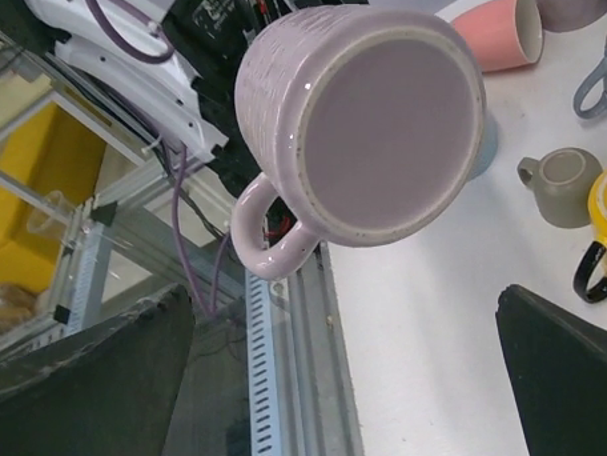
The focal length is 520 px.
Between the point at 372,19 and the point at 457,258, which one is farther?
the point at 457,258

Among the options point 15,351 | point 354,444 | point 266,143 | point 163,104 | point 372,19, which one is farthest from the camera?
point 15,351

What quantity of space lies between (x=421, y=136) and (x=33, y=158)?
2.848 m

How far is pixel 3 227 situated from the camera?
2.425 meters

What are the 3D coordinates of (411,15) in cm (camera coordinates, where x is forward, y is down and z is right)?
(19.4, -8.1, 4.1)

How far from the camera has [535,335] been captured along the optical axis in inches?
4.51

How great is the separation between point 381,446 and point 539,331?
1.277 feet

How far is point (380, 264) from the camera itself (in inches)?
22.69

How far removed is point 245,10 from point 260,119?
0.196 m

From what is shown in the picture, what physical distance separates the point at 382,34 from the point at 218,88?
0.854 ft

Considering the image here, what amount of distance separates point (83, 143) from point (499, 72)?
2825 mm

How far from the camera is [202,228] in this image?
1.042 meters

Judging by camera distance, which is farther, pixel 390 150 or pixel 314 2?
pixel 314 2

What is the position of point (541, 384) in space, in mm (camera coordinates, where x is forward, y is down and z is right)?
(112, 35, 54)

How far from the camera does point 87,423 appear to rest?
0.092 meters

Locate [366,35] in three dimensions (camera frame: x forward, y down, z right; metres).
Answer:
(0.190, -0.071, 0.024)

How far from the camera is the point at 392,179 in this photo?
8.83 inches

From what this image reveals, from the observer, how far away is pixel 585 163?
43.4 cm

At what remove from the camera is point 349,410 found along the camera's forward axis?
0.503 meters

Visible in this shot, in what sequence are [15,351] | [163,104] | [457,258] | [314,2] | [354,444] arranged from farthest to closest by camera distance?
1. [15,351]
2. [163,104]
3. [457,258]
4. [354,444]
5. [314,2]

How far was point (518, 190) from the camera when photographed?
52.3 cm

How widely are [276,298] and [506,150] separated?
12.74 inches

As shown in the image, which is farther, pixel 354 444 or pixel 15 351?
pixel 15 351
